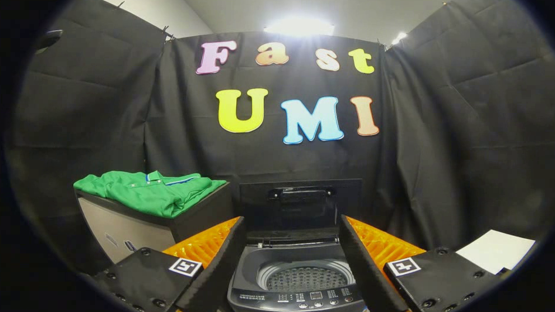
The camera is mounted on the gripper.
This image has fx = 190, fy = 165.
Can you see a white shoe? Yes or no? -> no
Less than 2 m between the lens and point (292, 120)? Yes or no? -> yes
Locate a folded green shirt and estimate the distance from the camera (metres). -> (151, 192), 0.334 m
